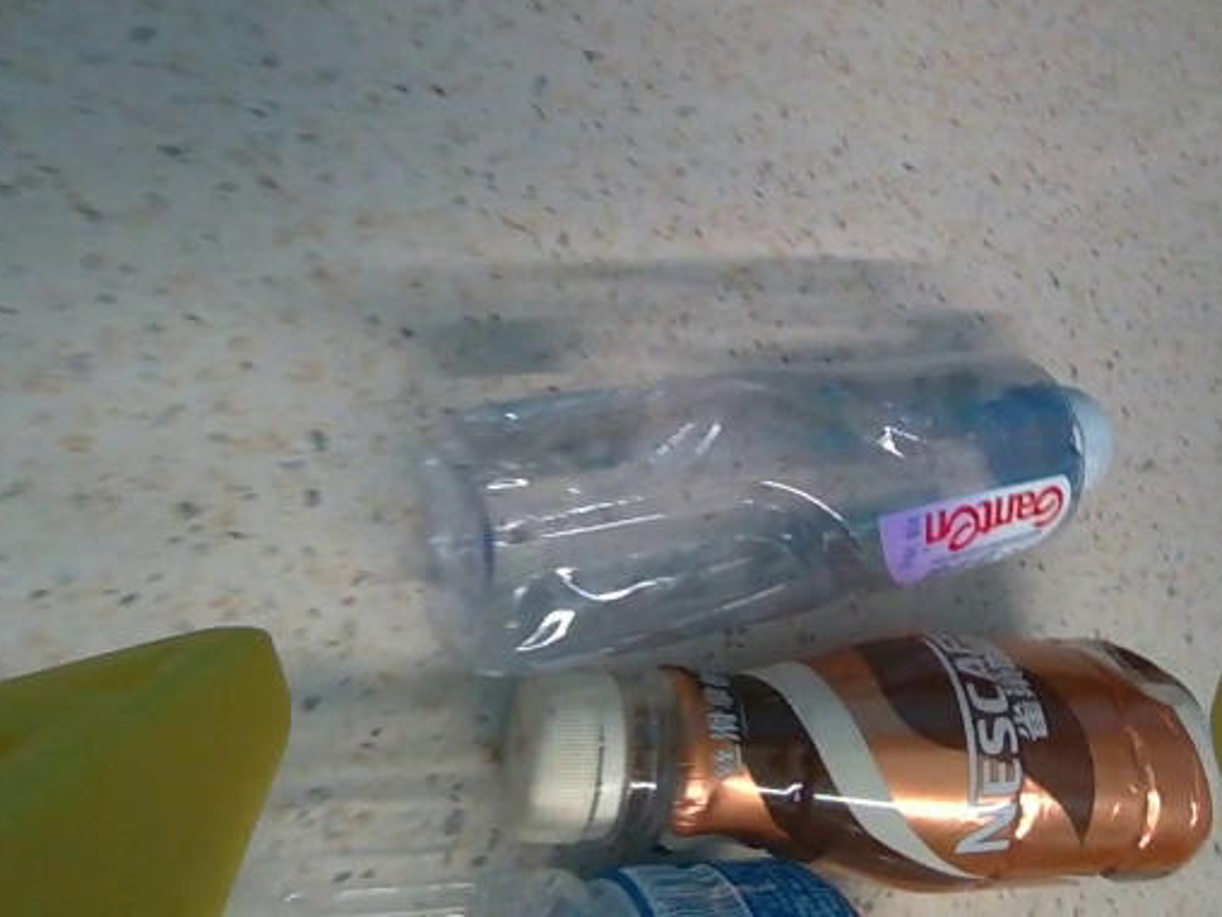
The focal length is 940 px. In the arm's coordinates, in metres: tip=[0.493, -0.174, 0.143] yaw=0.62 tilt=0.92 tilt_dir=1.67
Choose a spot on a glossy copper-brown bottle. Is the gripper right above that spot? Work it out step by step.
Glossy copper-brown bottle: at (927, 776)
Where the gripper would land: (485, 651)
Error right in the image ≈ 0.092 m
Error up in the image ≈ -0.025 m
Image right, in the arm's axes = (cos(yaw), sin(yaw)) = (cos(0.62), sin(0.62)) = (0.814, 0.581)
Image up, in the arm's axes = (-sin(yaw), cos(yaw)) = (-0.581, 0.814)
Move = error right · image right + error up · image up = 0.092 · (0.814, 0.581) + (-0.025) · (-0.581, 0.814) = (0.089, 0.033) m
Goal = tip + move = (0.493, -0.174) + (0.089, 0.033) = (0.582, -0.141) m
Distance to move = √(0.089² + 0.033²) = 0.095 m
Lined up (within 0.02 m)? 0.095 ≥ 0.02, so no
